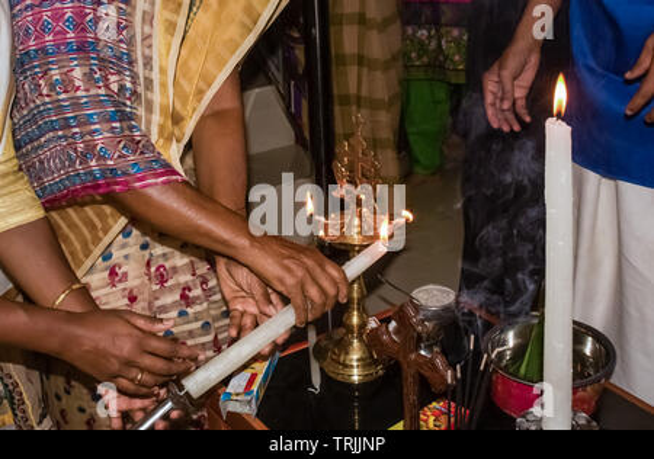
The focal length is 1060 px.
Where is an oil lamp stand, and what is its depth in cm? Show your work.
Location: (350, 342)
Opposite edges: (346, 382), (358, 246)
Apparent size = √((358 - 346)² + (382 - 246)²) = 137 px
Real size ≈ 18.3 cm
Depth = focal length × real size / apparent size = 1060 × 18.3 / 137 = 141.6 cm
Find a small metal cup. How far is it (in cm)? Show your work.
Location: (435, 315)
Opposite edges: (430, 355), (436, 285)
Apparent size = √((436 - 430)² + (355 - 285)²) = 70 px
Real size ≈ 10.1 cm
Depth = focal length × real size / apparent size = 1060 × 10.1 / 70 = 152.9 cm
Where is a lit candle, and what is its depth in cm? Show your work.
Location: (558, 267)
Opposite edges: (558, 427), (561, 76)
Apparent size = √((561 - 558)² + (427 - 76)²) = 351 px
Real size ≈ 33.3 cm
Depth = focal length × real size / apparent size = 1060 × 33.3 / 351 = 100.6 cm
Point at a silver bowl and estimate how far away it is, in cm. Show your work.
Location: (523, 391)
Opposite edges: (493, 365), (615, 366)
Apparent size = √((615 - 493)² + (366 - 365)²) = 122 px
Real size ≈ 14.9 cm
Depth = focal length × real size / apparent size = 1060 × 14.9 / 122 = 129.5 cm
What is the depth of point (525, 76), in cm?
184.1
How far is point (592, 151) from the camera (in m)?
1.695
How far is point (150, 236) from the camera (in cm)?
158.2
